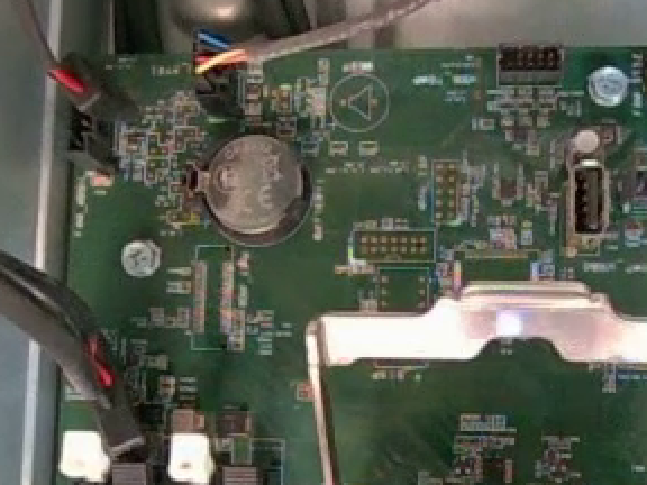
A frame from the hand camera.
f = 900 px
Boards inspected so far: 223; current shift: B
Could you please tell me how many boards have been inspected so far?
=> So far, 223 boards have been inspected.
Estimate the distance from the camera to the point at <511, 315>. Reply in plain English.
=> Maybe 4.6 inches.
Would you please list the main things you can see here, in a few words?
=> Circuit board, coin cell battery, cables, screws, connectors, metal bracket
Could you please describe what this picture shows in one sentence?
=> A green circuit board is mounted in a metal case, with a silver coin cell battery, plugged-in cables, screws, various connectors and a shiny metal bracket over part of it.
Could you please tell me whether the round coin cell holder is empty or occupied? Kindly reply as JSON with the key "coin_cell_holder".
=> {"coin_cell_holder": "occupied"}
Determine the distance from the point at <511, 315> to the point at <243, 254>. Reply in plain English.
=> Best guess: 3.1 inches.
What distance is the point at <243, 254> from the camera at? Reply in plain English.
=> 7.3 inches.
